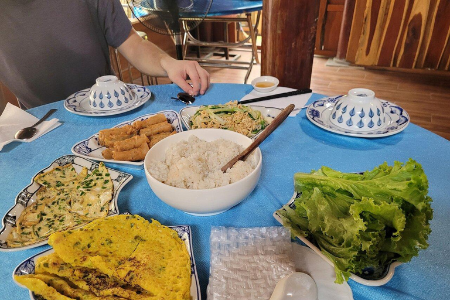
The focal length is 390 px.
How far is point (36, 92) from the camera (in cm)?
122.1
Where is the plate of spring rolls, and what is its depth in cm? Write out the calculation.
Position in the image: (129, 139)
Edge pixels: (74, 153), (180, 120)
Span in pixels = √((180 − 74)² + (153 − 120)²) = 111 px
Physical span ≈ 22.8 cm
Depth = focal length × physical span ÷ span in pixels = 390 × 22.8 ÷ 111 = 80.1 cm
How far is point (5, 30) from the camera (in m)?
1.114
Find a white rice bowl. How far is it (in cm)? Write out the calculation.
Position in the image: (202, 176)
Edge pixels: (145, 171), (261, 169)
Span in pixels = √((261 − 145)² + (171 − 169)²) = 116 px
Physical span ≈ 18.8 cm
Depth = focal length × physical span ÷ span in pixels = 390 × 18.8 ÷ 116 = 63.2 cm
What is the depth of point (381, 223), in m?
0.515
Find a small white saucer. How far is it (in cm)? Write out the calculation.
Position in the image: (387, 129)
Edge pixels: (306, 114), (408, 123)
Span in pixels = √((408 − 306)² + (123 − 114)²) = 102 px
Physical span ≈ 23.0 cm
Depth = focal length × physical span ÷ span in pixels = 390 × 23.0 ÷ 102 = 87.9 cm
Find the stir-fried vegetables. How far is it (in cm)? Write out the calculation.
Position in the image: (230, 118)
Edge pixels: (192, 116), (269, 121)
Span in pixels = √((269 − 192)² + (121 − 116)²) = 77 px
Physical span ≈ 17.3 cm
Depth = focal length × physical span ÷ span in pixels = 390 × 17.3 ÷ 77 = 87.6 cm
